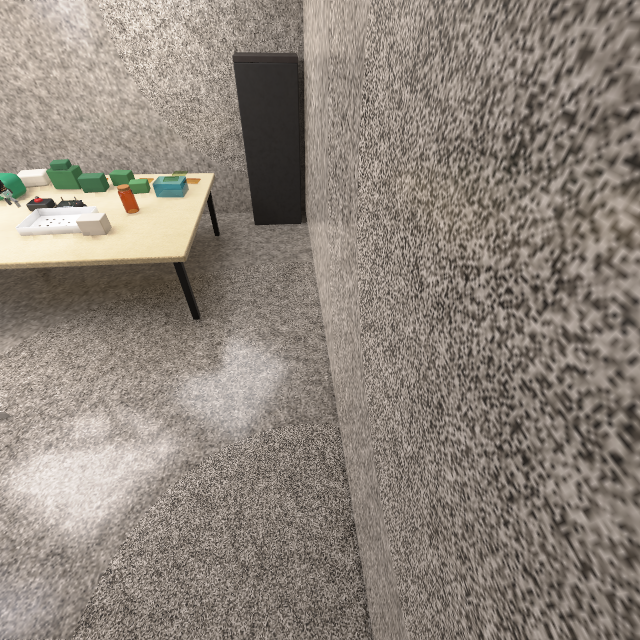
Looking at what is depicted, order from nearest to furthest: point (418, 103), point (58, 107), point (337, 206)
point (418, 103) < point (337, 206) < point (58, 107)

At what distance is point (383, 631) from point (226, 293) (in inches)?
106.85

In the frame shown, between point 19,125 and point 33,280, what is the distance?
1780mm

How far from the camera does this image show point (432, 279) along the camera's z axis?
0.639m

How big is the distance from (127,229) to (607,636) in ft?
10.369

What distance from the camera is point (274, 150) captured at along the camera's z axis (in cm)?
358.9

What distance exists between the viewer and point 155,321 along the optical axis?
2883 mm

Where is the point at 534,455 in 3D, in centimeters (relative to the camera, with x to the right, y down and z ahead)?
(26.2, 16.6, 38.9)

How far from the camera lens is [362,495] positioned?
59.56 inches

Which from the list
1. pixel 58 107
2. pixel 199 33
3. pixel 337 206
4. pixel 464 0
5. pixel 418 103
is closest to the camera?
pixel 464 0

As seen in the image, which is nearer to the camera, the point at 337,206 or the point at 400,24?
the point at 400,24

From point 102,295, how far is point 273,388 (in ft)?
6.793

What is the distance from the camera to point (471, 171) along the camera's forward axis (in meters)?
0.485

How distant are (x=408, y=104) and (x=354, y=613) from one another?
203.7 cm

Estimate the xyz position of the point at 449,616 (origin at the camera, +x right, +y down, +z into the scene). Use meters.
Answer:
(0.265, 0.606, 0.651)

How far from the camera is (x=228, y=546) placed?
1689mm

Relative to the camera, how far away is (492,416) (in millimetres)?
469

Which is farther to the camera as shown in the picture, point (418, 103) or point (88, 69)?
point (88, 69)

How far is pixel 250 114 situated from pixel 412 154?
3307mm

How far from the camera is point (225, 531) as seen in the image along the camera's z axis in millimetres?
1737

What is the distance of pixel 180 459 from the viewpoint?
2.009 meters

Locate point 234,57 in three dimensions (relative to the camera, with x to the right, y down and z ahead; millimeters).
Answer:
(-805, -2472, 2998)

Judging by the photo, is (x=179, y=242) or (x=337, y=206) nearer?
(x=337, y=206)
